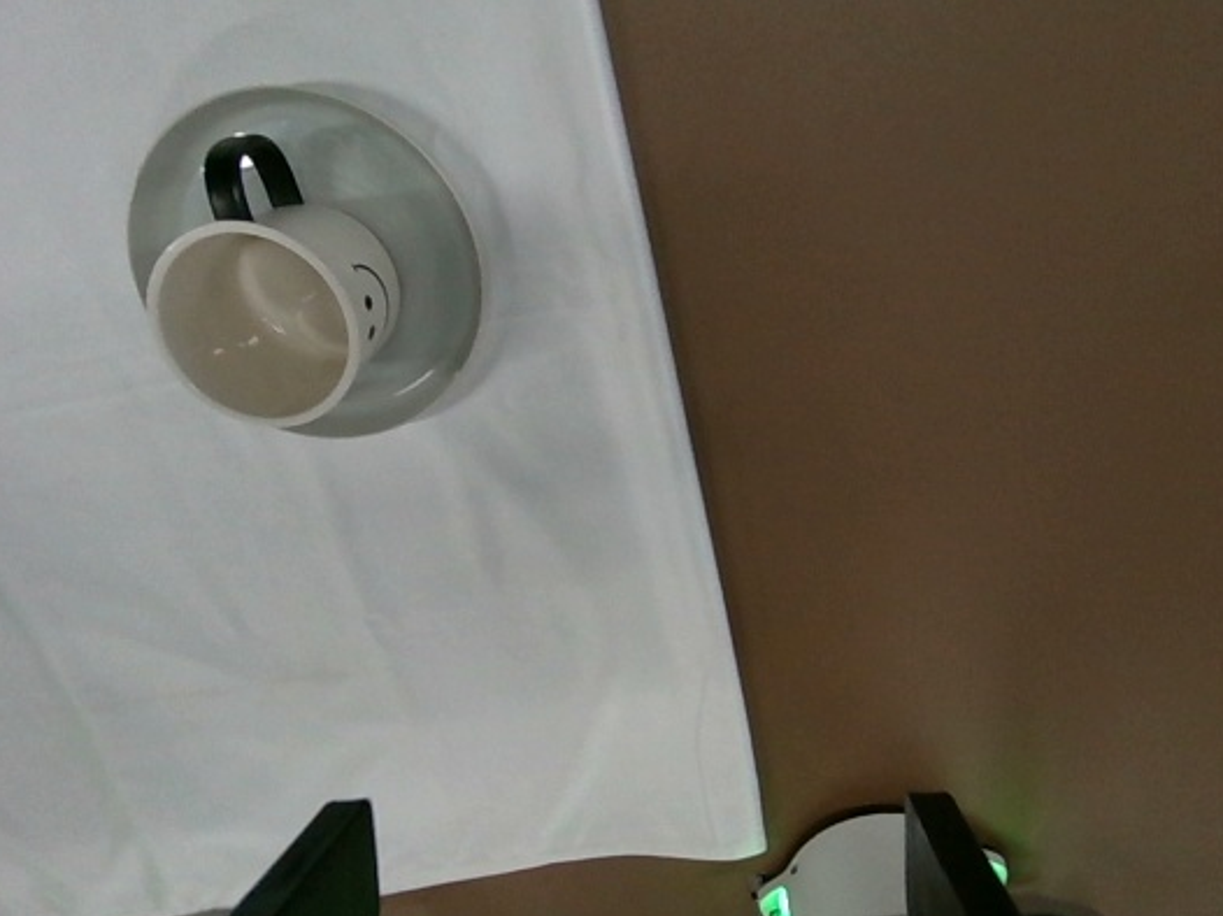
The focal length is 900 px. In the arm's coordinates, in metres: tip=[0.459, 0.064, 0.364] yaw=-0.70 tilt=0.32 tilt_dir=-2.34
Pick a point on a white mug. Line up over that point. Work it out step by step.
White mug: pixel (273, 305)
Spot straight below the gripper: (688, 308)
Gap right in the image ≈ -0.229 m
Gap up in the image ≈ 0.005 m
Image right, in the arm's axes = (cos(yaw), sin(yaw)) = (cos(-0.70), sin(-0.70)) = (0.765, -0.644)
Image up, in the arm's axes = (-sin(yaw), cos(yaw)) = (0.644, 0.765)
Move = gap right * image right + gap up * image up = -0.229 * (0.765, -0.644) + 0.005 * (0.644, 0.765) = (-0.172, 0.151) m
Target = tip + move = (0.459, 0.064) + (-0.172, 0.151) = (0.287, 0.215) m
Length of the move = sqrt((-0.172)^2 + 0.151^2) = 0.229 m
Lined up to begin with (within 0.02 m)? 0.229 >= 0.02, so no
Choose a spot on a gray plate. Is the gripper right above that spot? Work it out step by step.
Gray plate: pixel (356, 166)
Spot straight below the gripper: (688, 308)
Gap right in the image ≈ -0.168 m
Gap up in the image ≈ 0.078 m
Image right, in the arm's axes = (cos(yaw), sin(yaw)) = (cos(-0.70), sin(-0.70)) = (0.765, -0.644)
Image up, in the arm's axes = (-sin(yaw), cos(yaw)) = (0.644, 0.765)
Move = gap right * image right + gap up * image up = -0.168 * (0.765, -0.644) + 0.078 * (0.644, 0.765) = (-0.078, 0.168) m
Target = tip + move = (0.459, 0.064) + (-0.078, 0.168) = (0.381, 0.232) m
Length of the move = sqrt((-0.078)^2 + 0.168^2) = 0.185 m
Lined up (within 0.02 m)? 0.185 >= 0.02, so no
